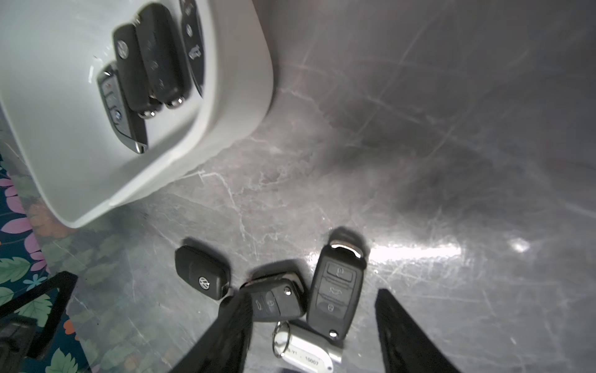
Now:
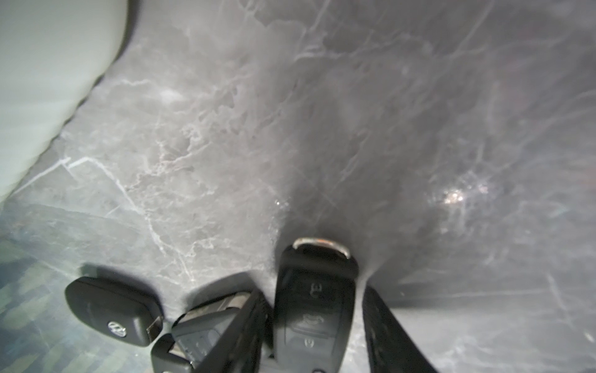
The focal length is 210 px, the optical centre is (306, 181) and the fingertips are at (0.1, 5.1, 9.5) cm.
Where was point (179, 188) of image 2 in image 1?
[266, 199]
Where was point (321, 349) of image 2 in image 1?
[337, 314]
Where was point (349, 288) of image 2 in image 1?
[359, 275]
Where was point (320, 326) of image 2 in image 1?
[339, 296]
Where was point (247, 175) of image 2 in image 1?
[308, 199]
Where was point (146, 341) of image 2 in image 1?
[219, 296]
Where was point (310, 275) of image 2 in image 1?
[337, 263]
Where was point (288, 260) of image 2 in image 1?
[324, 253]
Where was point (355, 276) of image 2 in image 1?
[364, 268]
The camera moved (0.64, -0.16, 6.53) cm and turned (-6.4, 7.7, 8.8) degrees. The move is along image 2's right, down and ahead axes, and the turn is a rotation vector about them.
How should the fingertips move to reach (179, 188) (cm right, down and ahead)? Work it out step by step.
In image 1: (266, 199)
Lens distortion: small
Corrected for the turn = (266, 199) rotated by (6.4, -7.7, -8.8) degrees = (238, 184)
Disparity in x = 238 - 179 = 59 px
Pixels from centre = 238 - 306 = -68 px
Depth = (focal length * move right - pixels from centre * move ahead) / disparity = (210 * 0.64 - (-68) * 6.53) / 59 = (134.4 - (-444.04)) / 59 = 578.44 / 59 = 9.8 cm
Right of the camera = (x - centre x) * depth / focal length = (179 - 306) * 9.8 / 210 = -5.9 cm
Down from the camera = (y - centre y) * depth / focal length = (188 - 181) * 9.8 / 210 = 0.3 cm
Offset = (right, down, depth) - fingertips = (-5.9, 0.3, 9.8) - (0.1, 5.1, 9.5) = (-6.0, -4.8, 0.3) cm
Between the fingers? no
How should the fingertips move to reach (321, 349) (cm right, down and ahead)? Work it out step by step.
In image 1: (337, 314)
Lens distortion: small
Corrected for the turn = (337, 314) rotated by (6.4, -7.7, -8.8) degrees = (324, 278)
Disparity in y = 278 - 349 = -71 px
Pixels from centre = 278 - 181 = 97 px
Depth = (focal length * move down - pixels from centre * move ahead) / disparity = (210 * (-0.16) - 97 * 6.53) / (-71) = (-33.6 - 633.41) / (-71) = -667.01 / (-71) = 9.4 cm
Right of the camera ≈ 0.6 cm
Down from the camera ≈ 7.0 cm
Offset = (right, down, depth) - fingertips = (0.6, 7.0, 9.4) - (0.1, 5.1, 9.5) = (0.5, 1.9, -0.1) cm
Between the fingers? maybe
